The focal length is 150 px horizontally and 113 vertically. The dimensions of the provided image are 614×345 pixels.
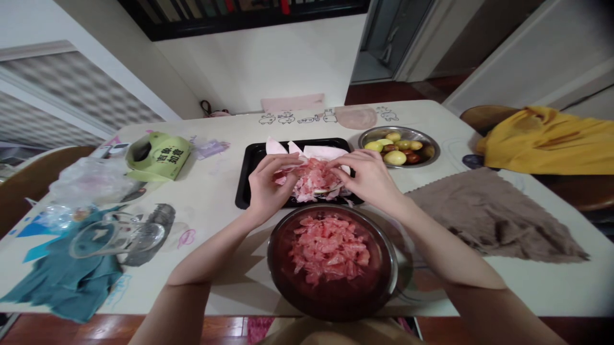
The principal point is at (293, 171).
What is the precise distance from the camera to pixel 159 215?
1.382ft

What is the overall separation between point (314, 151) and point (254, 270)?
1.334 ft

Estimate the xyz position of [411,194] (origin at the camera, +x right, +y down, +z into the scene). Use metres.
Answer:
(0.299, 0.079, 0.383)

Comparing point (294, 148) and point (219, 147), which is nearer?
point (294, 148)

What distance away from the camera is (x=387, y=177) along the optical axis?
21.4cm

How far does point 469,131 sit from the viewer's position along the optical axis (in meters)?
0.501

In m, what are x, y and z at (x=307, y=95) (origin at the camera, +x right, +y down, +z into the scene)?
(0.093, -0.672, 1.002)

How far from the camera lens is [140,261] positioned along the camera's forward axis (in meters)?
0.352

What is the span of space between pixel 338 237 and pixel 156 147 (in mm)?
624

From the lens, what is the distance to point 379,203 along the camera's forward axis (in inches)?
8.37

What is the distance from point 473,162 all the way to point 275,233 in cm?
59.8

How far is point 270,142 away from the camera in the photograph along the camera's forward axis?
0.482 m

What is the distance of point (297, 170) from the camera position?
26.9 centimetres

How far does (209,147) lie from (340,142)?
0.452 meters

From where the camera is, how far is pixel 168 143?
0.499 m

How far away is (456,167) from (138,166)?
2.958ft

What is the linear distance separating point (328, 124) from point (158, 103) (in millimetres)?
858

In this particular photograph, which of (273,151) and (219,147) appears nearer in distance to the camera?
(273,151)

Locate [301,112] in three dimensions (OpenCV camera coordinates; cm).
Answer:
(3.2, -33.4, 64.4)

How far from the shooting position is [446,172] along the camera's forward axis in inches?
16.37
